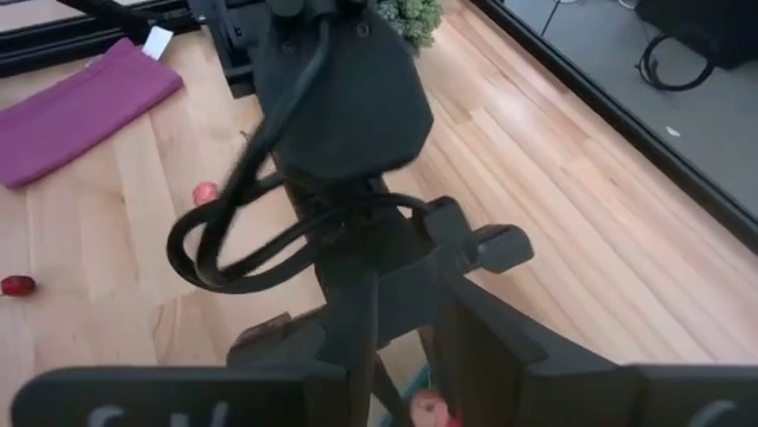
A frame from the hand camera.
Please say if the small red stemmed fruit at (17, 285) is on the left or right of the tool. left
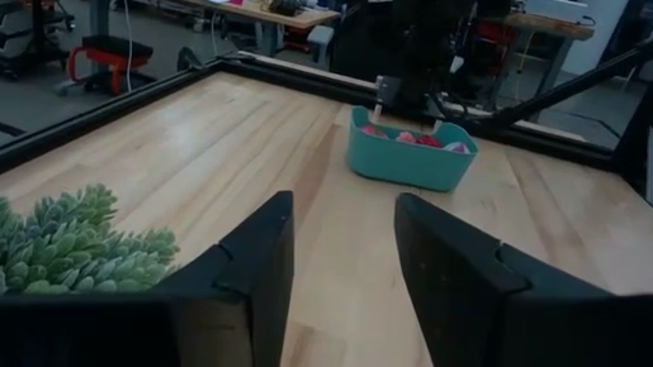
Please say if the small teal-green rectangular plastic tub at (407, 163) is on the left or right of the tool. right
